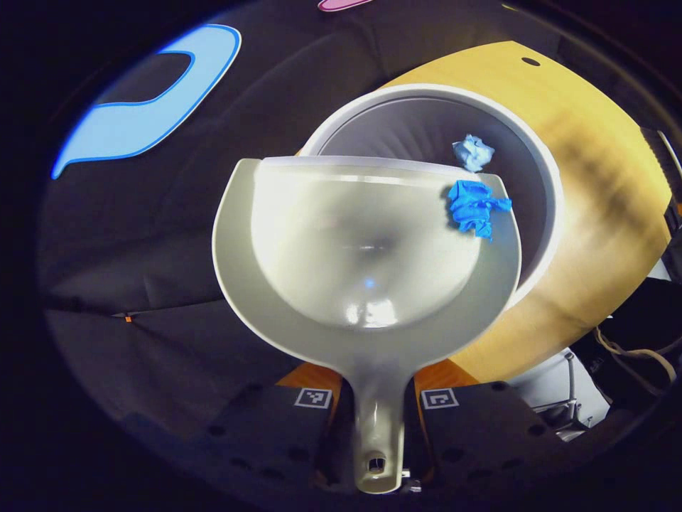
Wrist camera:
depth at the crumpled dark blue scrap ... 12.5 centimeters
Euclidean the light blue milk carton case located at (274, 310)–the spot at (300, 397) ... Not in the image
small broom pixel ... Can't see any small broom
dustpan visible ... Yes
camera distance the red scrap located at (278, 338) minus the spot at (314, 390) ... Not found
